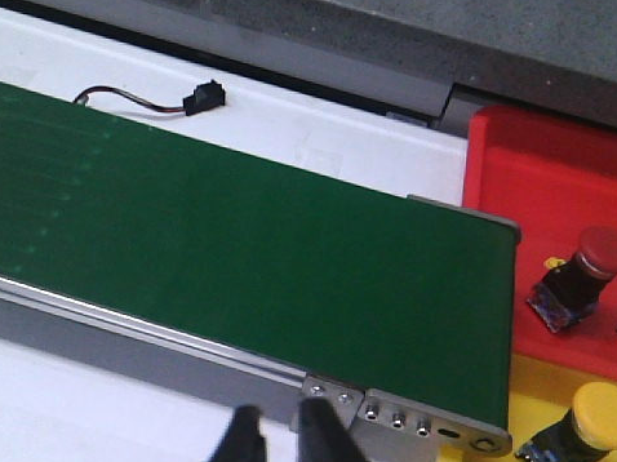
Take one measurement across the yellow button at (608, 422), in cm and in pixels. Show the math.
Physical span: about 3.6 cm
Endpoints: (608, 383), (608, 449)
Span in pixels = 449 - 383 = 66 px
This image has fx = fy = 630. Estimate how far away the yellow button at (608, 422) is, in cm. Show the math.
Distance = focal length * physical span / span in pixels = 630 * 3.6 / 66 = 34.4 cm
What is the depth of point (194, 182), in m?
0.413
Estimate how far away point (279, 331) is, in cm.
35.3
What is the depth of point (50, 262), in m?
0.362
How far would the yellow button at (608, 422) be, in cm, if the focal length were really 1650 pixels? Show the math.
Distance = focal length * physical span / span in pixels = 1650 * 3.6 / 66 = 90.0 cm
